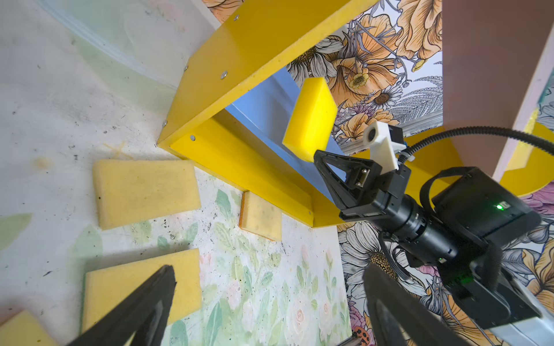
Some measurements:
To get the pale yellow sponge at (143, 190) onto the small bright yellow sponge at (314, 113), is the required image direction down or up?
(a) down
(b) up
(b)
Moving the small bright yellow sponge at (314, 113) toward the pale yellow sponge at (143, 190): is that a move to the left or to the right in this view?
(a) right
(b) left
(b)
